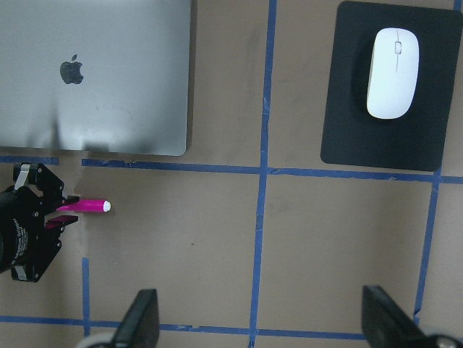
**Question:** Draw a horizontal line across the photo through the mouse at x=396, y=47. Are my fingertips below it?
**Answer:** yep

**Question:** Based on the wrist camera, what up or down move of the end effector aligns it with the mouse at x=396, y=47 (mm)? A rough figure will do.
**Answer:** up 185 millimeters

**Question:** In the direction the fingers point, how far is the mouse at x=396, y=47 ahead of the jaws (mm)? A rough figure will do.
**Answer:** 278 millimeters

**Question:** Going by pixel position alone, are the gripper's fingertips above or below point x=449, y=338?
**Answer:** above

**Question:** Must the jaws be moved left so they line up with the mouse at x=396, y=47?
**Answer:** nope

